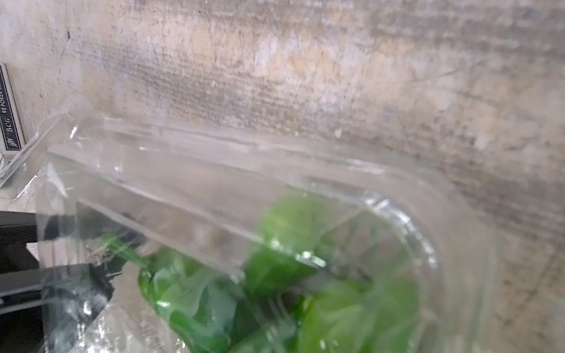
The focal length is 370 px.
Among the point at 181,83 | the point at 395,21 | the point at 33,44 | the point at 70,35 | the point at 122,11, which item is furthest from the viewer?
the point at 33,44

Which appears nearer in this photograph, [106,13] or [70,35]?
[106,13]

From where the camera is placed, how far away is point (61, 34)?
27.4 centimetres

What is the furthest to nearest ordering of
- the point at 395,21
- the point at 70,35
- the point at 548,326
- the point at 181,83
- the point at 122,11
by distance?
the point at 70,35 > the point at 122,11 > the point at 181,83 > the point at 395,21 > the point at 548,326

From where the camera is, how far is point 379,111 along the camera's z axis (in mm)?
122

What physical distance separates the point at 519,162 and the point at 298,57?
3.20 inches

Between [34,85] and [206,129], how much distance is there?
0.728 feet

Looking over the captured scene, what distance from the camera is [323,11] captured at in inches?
5.28

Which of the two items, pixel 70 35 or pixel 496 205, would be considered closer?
pixel 496 205

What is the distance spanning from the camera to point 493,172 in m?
0.10

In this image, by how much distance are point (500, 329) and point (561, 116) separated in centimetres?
5.5

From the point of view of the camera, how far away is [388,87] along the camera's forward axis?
0.393ft

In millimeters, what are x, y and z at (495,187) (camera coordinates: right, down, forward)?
(59, 3, 100)

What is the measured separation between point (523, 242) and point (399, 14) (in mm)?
71

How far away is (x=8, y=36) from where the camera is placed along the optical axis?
346 mm

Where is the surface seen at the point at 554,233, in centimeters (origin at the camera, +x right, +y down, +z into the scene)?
(6.9, 1.4, 9.2)

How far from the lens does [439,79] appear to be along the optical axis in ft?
0.36

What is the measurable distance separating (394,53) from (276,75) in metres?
0.05

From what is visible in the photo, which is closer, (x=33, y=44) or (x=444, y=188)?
(x=444, y=188)

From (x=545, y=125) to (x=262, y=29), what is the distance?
10.3 centimetres

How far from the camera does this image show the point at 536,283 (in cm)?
9.5

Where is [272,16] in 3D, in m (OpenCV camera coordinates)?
(-0.003, -0.056, 0.149)

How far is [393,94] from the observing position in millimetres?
119
